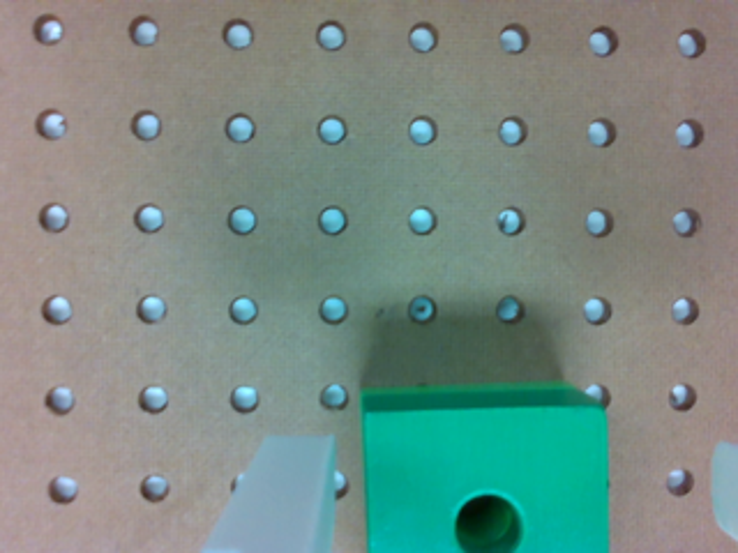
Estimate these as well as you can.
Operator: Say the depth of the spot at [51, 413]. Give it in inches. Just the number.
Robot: 7.8
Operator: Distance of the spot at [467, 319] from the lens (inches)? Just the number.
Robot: 8.0
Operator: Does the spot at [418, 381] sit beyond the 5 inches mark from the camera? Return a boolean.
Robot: True
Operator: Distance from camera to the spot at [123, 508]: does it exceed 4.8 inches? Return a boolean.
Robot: True
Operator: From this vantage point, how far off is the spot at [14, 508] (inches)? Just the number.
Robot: 7.8
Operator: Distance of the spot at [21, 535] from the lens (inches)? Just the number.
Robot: 7.9
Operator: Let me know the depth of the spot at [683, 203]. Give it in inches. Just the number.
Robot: 8.0
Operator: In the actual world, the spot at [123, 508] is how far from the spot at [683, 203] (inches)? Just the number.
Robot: 7.1
